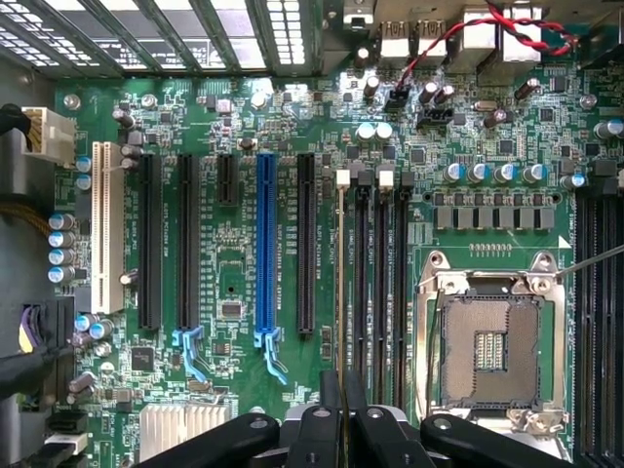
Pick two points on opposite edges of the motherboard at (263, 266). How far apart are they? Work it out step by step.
Real size ~ 27.2 cm
Endpoints: (51, 271), (573, 259)
Size in the image = sqrt((573 - 51)**2 + (271 - 259)**2) = 522 px
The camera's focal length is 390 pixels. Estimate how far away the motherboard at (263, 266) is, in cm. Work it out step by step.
Depth = focal length * real size / size in the image = 390 * 27.2 / 522 = 20.3 cm
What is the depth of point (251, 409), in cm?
20.4
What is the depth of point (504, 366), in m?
0.199
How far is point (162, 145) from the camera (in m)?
0.205
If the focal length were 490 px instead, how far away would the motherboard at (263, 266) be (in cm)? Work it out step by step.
Depth = focal length * real size / size in the image = 490 * 27.2 / 522 = 25.5 cm
